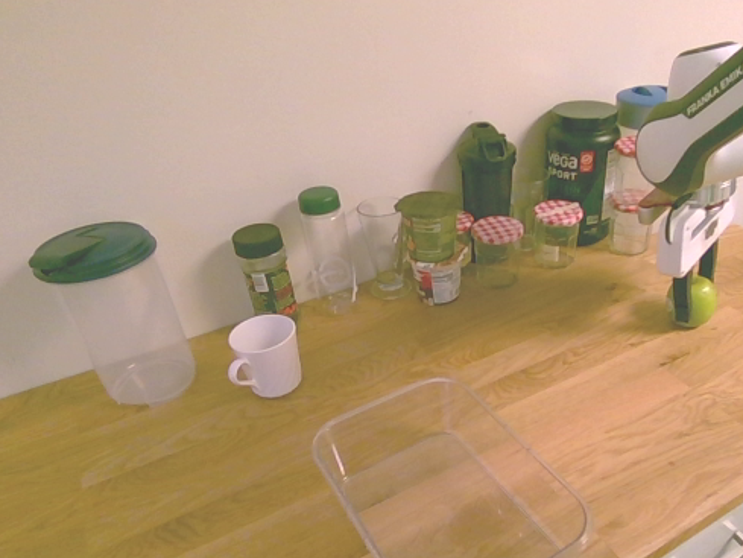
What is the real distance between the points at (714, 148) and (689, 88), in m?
0.16
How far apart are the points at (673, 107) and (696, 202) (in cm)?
18.4
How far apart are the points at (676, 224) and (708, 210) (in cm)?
6.7
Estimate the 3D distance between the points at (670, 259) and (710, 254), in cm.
14.9
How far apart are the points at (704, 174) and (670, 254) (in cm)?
14.5
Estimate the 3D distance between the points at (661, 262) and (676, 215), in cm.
6.0
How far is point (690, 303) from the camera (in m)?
0.81
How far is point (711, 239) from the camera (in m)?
0.80
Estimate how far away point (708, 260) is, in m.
0.86
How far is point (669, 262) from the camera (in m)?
0.74
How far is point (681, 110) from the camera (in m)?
0.58
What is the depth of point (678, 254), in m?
0.73
